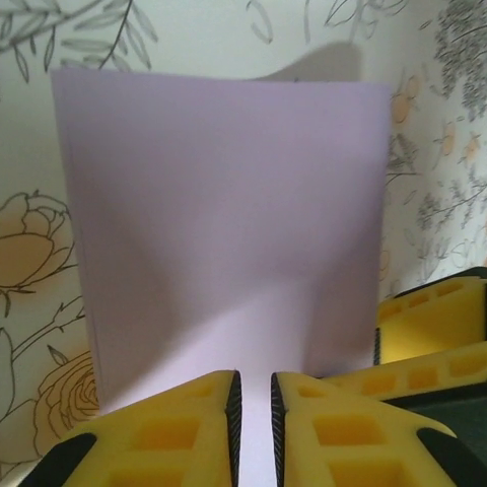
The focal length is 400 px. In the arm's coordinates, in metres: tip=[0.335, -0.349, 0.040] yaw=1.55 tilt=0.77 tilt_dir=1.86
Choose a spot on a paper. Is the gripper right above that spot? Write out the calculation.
Paper: at (226, 198)
Where the gripper would land: (203, 355)
Gap right in the picture: about 0.008 m
Gap up in the picture: about 0.043 m
Picture right, in the arm's axes = (cos(yaw), sin(yaw)) = (cos(1.55), sin(1.55)) = (0.021, 1.000)
Picture up, in the arm's axes = (-sin(yaw), cos(yaw)) = (-1.000, 0.021)
Move = gap right * picture right + gap up * picture up = 0.008 * (0.021, 1.000) + 0.043 * (-1.000, 0.021) = (-0.043, 0.009) m
Goal = tip + move = (0.335, -0.349) + (-0.043, 0.009) = (0.292, -0.340) m
Distance to move = sqrt((-0.043)^2 + 0.009^2) = 0.044 m
Lined up (within 0.02 m)? 0.044 >= 0.02, so no
